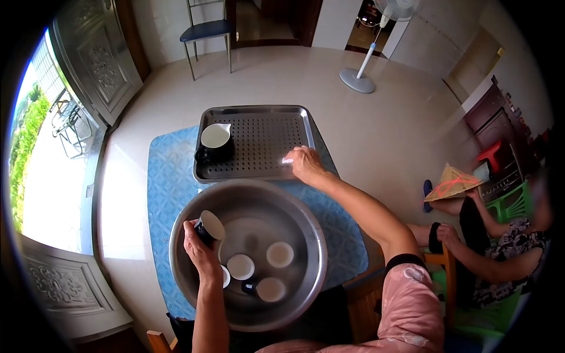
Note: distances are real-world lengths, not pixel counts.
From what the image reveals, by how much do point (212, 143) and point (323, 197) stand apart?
0.34 meters

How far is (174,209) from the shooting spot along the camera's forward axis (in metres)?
0.43

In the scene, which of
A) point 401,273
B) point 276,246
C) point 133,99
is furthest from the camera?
point 133,99

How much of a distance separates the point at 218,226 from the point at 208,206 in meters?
0.09

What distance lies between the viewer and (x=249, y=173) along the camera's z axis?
485 mm

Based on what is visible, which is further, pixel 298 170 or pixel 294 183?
pixel 294 183

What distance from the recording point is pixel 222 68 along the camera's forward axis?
4.962ft

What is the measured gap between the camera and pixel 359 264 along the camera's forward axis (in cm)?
43.3

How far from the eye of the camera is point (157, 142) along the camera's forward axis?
1.671 feet

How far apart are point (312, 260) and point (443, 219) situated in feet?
3.42

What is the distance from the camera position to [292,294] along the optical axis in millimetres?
340

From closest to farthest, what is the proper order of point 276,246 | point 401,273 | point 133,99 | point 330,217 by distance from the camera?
point 401,273
point 276,246
point 330,217
point 133,99

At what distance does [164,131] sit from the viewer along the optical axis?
1.11 meters

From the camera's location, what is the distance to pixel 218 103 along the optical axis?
1307mm

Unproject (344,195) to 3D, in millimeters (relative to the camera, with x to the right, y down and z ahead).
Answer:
(122, 51, 357)

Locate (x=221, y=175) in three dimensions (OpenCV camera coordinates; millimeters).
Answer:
(-172, 11, 470)

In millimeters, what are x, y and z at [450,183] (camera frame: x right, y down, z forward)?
(969, 71, 722)

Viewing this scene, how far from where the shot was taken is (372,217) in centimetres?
31.2

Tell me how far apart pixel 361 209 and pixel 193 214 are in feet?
1.19

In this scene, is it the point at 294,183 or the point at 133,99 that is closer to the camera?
the point at 294,183

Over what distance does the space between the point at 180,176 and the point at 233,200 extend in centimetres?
20.9

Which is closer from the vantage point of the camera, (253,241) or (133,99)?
(253,241)

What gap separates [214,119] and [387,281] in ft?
2.04
